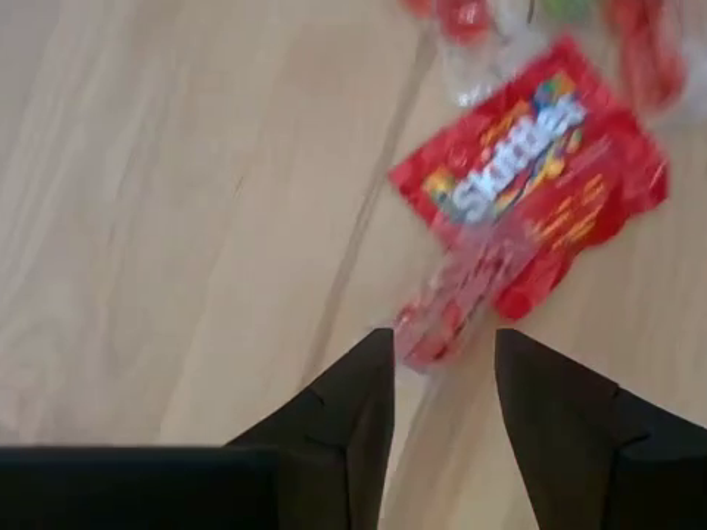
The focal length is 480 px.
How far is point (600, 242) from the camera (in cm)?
18.1
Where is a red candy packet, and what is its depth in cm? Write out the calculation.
Pixel: (548, 162)
Endpoints: (478, 106), (591, 244)
Apparent size = sqrt((591 - 478)^2 + (244 - 106)^2) = 178 px
Physical size ≈ 6.7 cm
Depth = focal length * physical size / apparent size = 480 * 6.7 / 178 = 18.1 cm
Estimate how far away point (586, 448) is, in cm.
6.4
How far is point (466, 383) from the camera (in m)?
0.187
